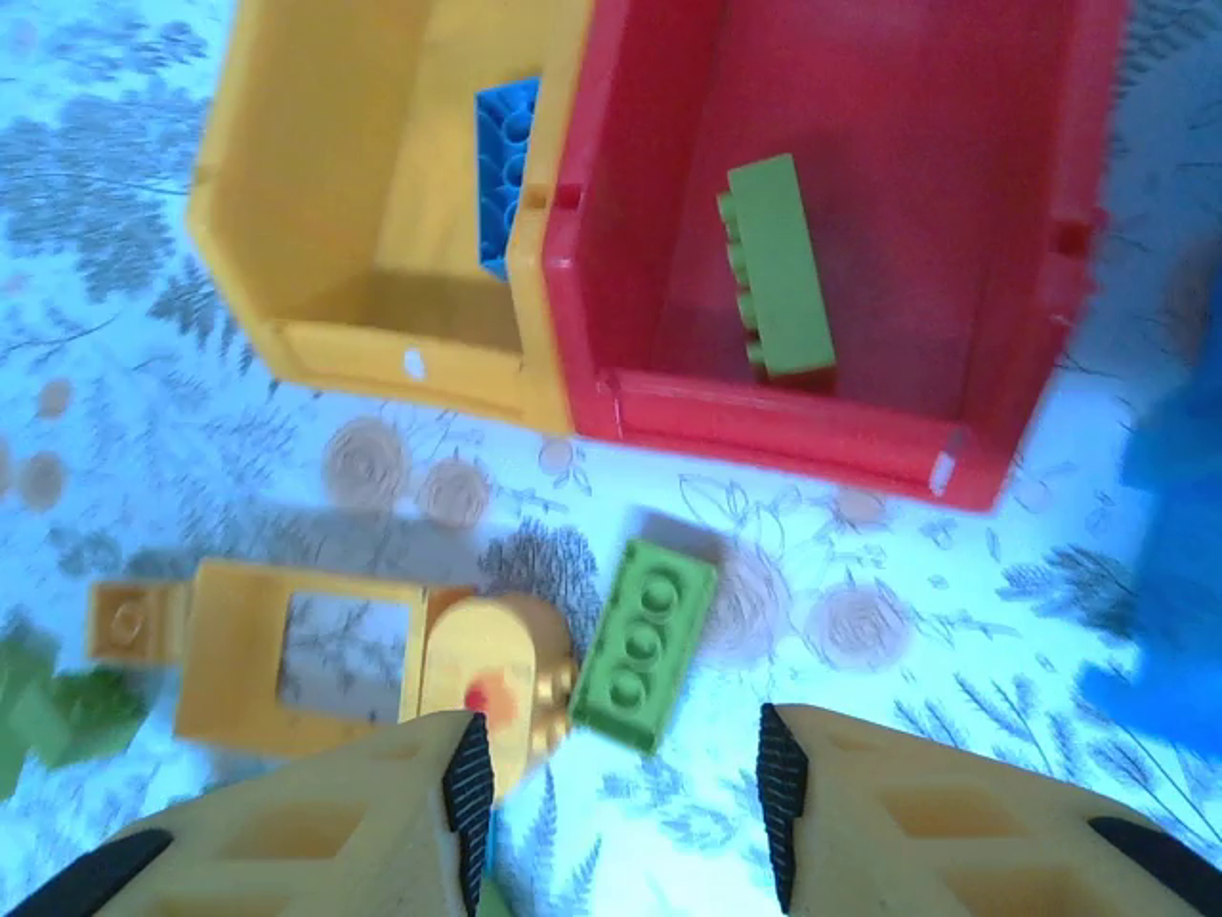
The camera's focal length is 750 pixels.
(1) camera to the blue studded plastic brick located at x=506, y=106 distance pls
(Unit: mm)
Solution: 259 millimeters
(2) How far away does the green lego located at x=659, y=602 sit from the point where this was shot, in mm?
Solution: 240 millimeters
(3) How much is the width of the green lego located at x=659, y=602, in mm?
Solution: 31 millimeters
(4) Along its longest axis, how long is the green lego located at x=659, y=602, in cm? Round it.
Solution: 6 centimeters
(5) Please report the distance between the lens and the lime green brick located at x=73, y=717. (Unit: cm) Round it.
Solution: 28 centimeters
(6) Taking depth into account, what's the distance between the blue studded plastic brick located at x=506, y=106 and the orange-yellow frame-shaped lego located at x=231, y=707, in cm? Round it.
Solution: 24 centimeters
